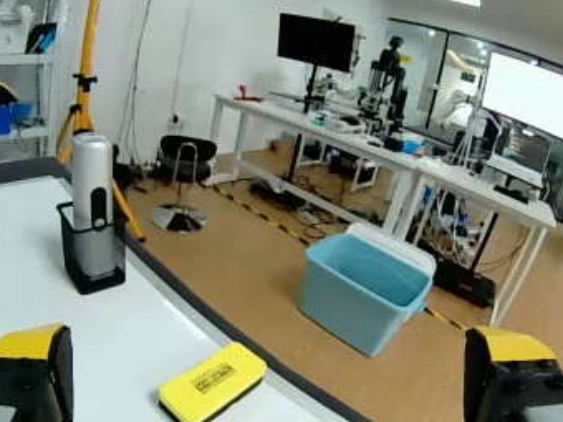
Q: Which of the two, pixel <424, 96> or pixel <166, 393>, is further from the camera?
A: Pixel <424, 96>
Q: Which of the two, pixel <404, 187> or pixel <477, 28>, is further from the camera?
A: Pixel <477, 28>
Q: Which of the two, pixel <517, 197> or pixel <267, 65>, is further from the camera?
A: Pixel <267, 65>
Q: What depth does the camera see pixel <376, 287> at?
A: About 168 cm
Q: distance pixel <424, 96> and pixel <267, 65>
A: About 305 cm
Q: Measure how far pixel <477, 28> and pixel <404, 187> are from each other.
A: About 448 cm
